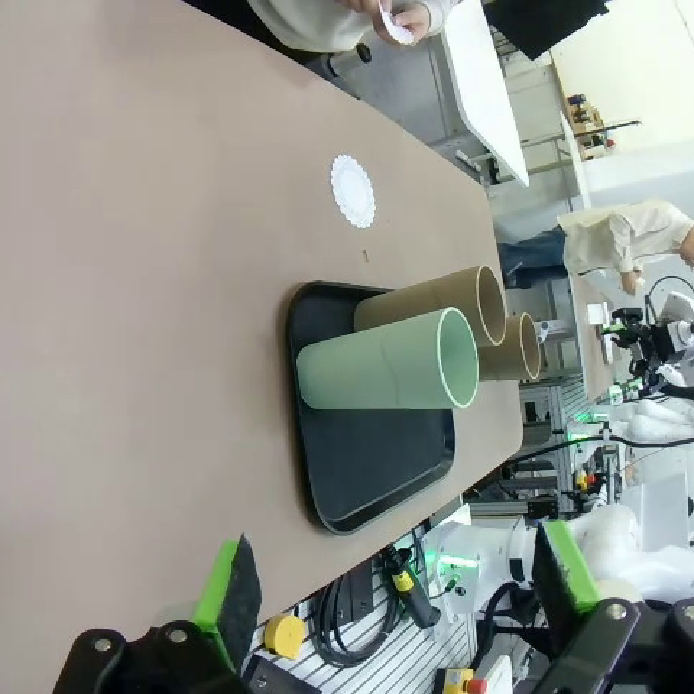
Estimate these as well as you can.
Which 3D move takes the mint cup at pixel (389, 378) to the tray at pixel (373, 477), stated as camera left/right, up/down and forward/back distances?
15 mm to the left / 125 mm down / 157 mm forward

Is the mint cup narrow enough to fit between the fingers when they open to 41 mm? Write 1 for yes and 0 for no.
0

